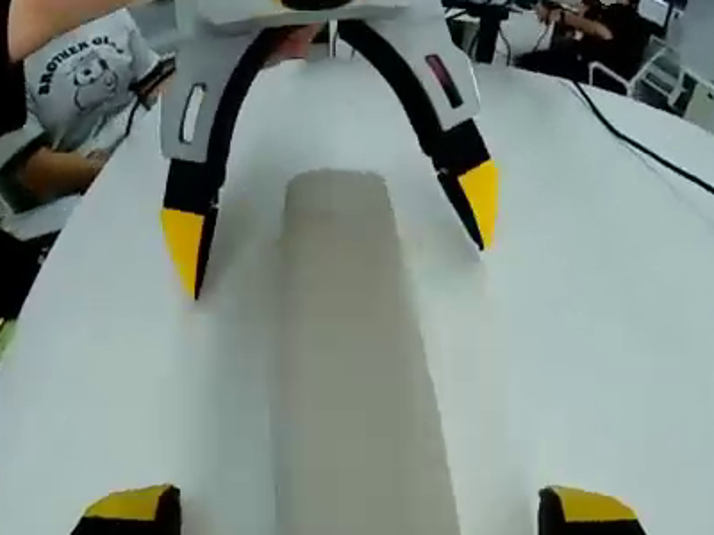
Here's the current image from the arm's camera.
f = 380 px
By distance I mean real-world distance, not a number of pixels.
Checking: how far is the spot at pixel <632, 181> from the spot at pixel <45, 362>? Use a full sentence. As the crow flies, the spot at pixel <632, 181> to the spot at pixel <45, 362> is 496 millimeters.
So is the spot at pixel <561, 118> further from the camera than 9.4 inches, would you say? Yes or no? Yes.
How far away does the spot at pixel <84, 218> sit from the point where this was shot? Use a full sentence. In this image, the depth of the spot at pixel <84, 218> is roughly 250 millimeters.
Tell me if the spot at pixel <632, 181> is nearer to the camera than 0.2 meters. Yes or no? No.
